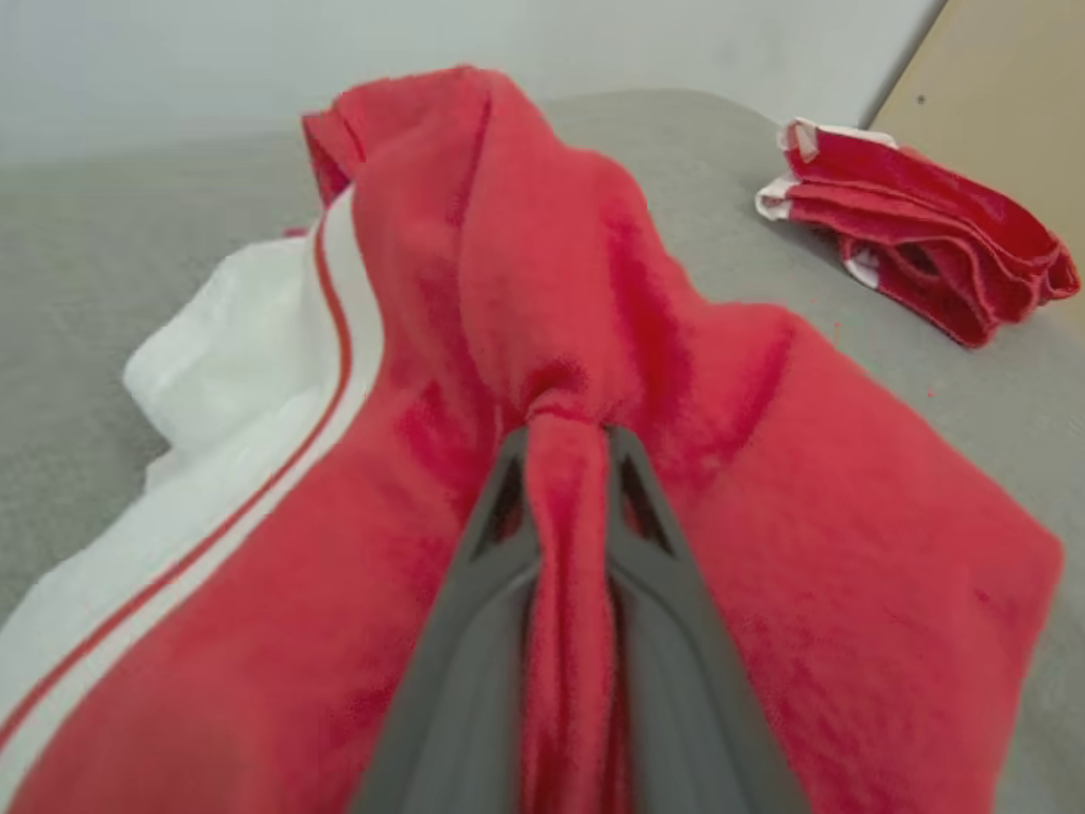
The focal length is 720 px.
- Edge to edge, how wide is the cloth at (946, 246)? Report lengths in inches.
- 2.7 inches
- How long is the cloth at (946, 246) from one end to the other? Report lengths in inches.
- 6.0 inches
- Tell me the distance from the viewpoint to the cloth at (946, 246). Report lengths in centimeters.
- 35.1 centimeters
